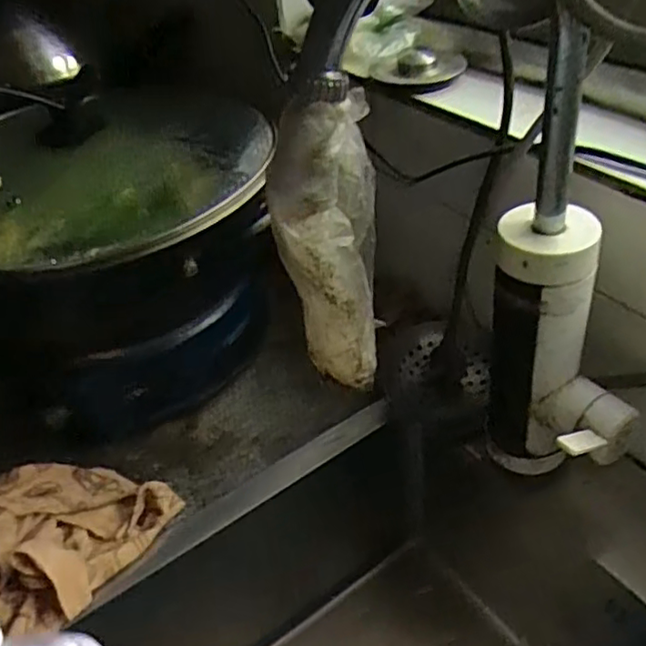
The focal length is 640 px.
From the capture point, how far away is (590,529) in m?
0.52

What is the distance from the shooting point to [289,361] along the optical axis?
0.62 meters

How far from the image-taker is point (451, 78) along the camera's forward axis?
553mm

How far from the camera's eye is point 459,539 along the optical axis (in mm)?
592

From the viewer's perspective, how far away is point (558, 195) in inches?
14.04

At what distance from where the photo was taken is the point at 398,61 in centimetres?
56.8

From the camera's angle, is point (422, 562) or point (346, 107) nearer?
point (346, 107)

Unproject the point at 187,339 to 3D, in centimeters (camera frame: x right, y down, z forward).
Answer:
(-11.7, 1.5, 54.9)

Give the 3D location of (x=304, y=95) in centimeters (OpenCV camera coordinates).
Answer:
(-0.7, -9.1, 25.4)

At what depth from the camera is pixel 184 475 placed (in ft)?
1.76

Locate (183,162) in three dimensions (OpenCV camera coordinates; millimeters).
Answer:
(-121, -139, 552)

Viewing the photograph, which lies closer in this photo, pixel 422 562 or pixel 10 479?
pixel 10 479

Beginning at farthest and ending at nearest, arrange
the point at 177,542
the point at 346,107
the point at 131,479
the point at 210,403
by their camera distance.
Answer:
the point at 210,403
the point at 131,479
the point at 177,542
the point at 346,107

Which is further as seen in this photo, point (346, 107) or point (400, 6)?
point (400, 6)

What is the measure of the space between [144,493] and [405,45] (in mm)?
466

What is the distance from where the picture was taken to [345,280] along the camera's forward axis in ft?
0.99

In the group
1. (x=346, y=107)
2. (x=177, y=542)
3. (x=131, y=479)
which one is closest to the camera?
(x=346, y=107)

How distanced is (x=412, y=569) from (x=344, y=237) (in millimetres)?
433

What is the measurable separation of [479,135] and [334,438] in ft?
0.92

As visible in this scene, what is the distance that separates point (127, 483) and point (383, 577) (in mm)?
268

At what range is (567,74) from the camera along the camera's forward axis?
1.020 ft

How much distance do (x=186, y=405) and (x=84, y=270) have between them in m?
0.19

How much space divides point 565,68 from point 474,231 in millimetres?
208
